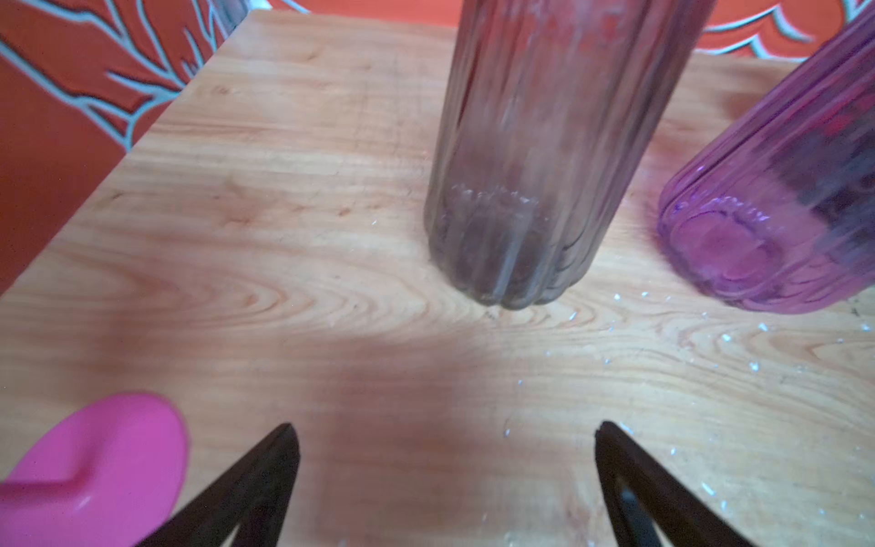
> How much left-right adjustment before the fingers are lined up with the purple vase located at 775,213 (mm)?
right by 167mm
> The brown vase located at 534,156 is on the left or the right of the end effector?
right
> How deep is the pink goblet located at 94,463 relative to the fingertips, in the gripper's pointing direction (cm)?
2.5cm
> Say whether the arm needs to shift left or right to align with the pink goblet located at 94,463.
left
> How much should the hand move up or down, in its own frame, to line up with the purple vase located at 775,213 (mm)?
up by 40mm
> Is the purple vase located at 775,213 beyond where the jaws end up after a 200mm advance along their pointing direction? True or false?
false
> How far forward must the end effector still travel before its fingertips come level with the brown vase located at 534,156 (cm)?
4.5cm
